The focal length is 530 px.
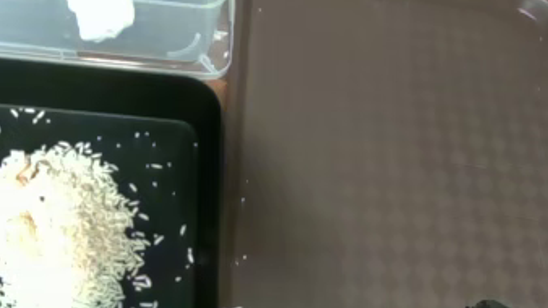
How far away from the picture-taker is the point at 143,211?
32.5 centimetres

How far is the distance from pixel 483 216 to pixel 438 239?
0.142 feet

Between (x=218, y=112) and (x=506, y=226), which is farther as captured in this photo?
(x=506, y=226)

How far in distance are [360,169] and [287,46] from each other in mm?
112

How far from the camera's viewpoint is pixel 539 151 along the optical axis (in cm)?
42.3

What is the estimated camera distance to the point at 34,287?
28.7cm

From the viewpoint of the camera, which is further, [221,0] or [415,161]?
[415,161]

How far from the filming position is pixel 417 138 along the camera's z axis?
1.316ft

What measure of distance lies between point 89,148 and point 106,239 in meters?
0.064

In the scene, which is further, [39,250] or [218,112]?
[218,112]

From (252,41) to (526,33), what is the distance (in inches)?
9.94

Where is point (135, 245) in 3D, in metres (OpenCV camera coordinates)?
(-0.084, 0.055, 0.314)

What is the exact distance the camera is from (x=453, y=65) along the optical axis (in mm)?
444

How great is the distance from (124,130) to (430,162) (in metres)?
0.220

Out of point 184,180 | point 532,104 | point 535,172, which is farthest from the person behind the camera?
point 532,104

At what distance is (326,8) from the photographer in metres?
0.439

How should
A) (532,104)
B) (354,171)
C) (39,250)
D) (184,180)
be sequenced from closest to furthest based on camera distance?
(39,250), (184,180), (354,171), (532,104)

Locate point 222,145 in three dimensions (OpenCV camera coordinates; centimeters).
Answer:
(-3.2, -0.5, 31.8)

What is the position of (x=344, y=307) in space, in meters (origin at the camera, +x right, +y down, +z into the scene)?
(0.042, 0.094, 0.330)

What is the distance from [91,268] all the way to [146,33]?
0.158 metres

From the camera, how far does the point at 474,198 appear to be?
38.9 centimetres

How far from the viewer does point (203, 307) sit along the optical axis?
0.303 m

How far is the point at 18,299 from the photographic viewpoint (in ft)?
0.931
